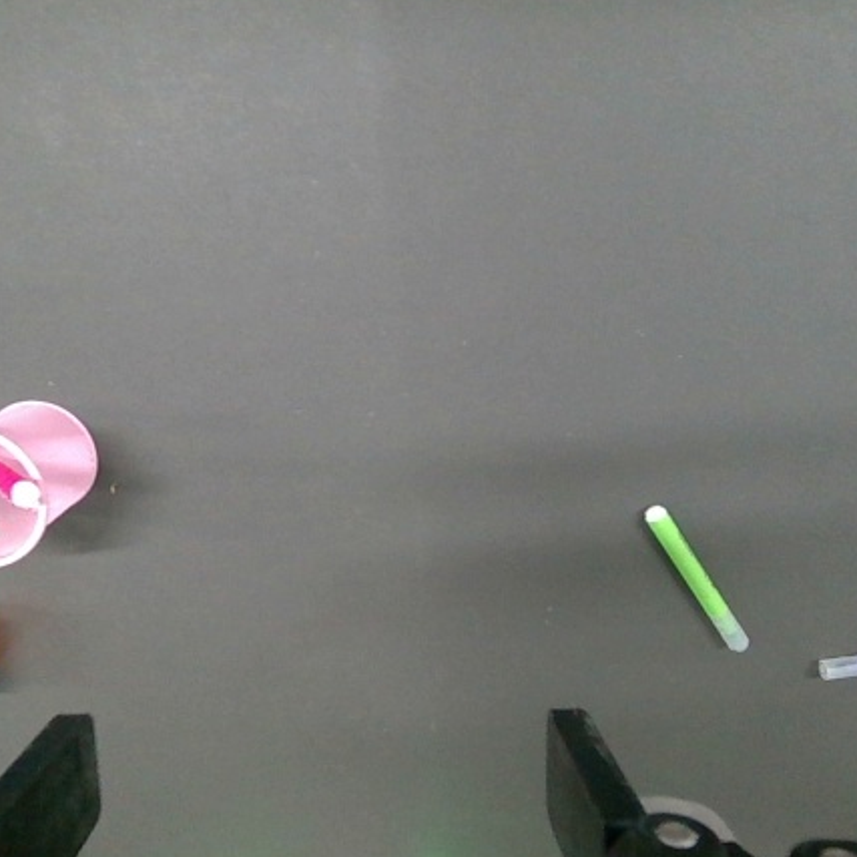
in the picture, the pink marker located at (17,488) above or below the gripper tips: above
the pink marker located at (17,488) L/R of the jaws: left
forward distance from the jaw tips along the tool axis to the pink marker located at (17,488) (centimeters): 28.6
